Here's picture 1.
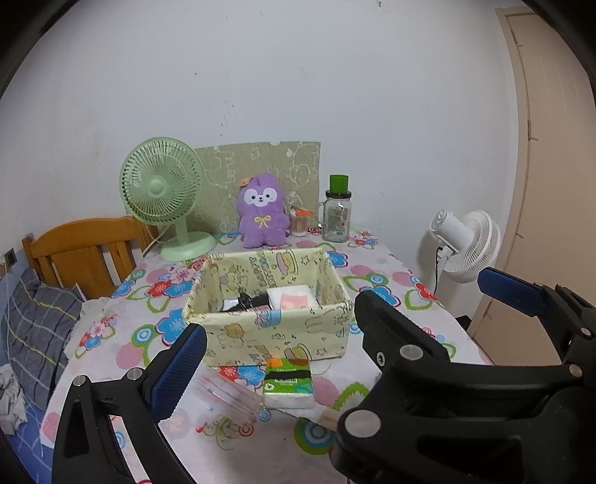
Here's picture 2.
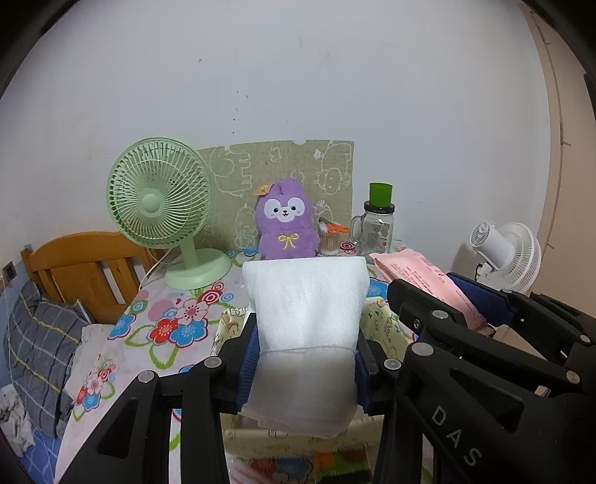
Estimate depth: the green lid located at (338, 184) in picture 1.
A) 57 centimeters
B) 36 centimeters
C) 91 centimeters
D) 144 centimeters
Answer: A
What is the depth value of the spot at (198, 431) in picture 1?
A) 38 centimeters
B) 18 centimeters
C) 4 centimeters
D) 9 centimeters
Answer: B
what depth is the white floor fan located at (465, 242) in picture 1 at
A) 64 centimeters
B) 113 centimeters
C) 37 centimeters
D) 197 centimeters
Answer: A
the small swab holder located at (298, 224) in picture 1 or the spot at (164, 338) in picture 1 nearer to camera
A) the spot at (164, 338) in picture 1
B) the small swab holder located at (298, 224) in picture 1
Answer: A
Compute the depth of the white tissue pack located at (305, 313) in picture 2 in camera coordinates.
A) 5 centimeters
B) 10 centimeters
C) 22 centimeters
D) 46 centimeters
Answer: B
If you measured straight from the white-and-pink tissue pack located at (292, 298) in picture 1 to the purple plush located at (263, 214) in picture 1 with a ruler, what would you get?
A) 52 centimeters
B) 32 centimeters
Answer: B
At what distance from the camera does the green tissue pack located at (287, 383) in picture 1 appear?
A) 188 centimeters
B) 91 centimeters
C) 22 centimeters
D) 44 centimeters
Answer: C
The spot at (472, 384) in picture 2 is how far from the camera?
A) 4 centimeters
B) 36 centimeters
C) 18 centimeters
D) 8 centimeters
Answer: A
